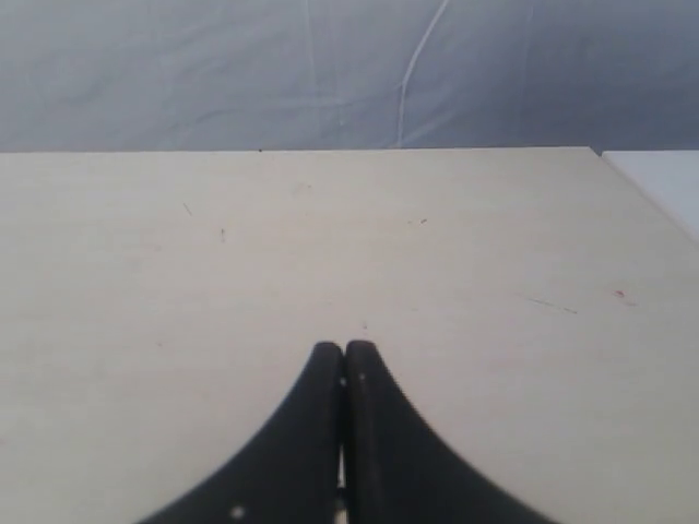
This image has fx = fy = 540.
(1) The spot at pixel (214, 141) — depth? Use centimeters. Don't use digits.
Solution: Eighty-one centimetres.
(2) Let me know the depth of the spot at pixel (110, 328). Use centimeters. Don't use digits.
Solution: Forty centimetres.
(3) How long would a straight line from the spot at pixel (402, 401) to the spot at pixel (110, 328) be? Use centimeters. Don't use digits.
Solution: Thirty-six centimetres.
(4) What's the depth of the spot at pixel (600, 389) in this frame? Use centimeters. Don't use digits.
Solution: Thirty-six centimetres.
